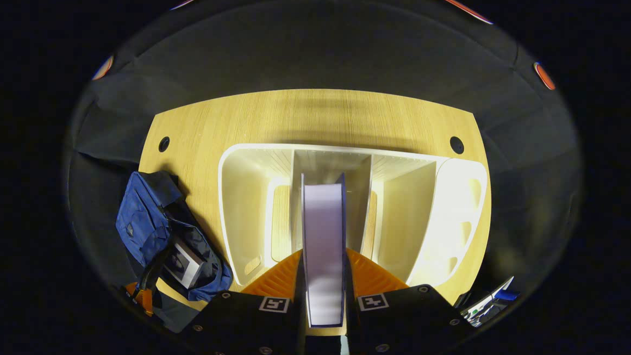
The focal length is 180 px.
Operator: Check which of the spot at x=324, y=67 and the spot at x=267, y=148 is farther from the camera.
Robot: The spot at x=324, y=67, by depth.
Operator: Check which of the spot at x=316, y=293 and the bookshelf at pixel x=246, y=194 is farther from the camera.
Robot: The bookshelf at pixel x=246, y=194, by depth.
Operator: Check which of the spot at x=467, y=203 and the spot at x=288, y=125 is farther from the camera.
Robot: The spot at x=288, y=125, by depth.
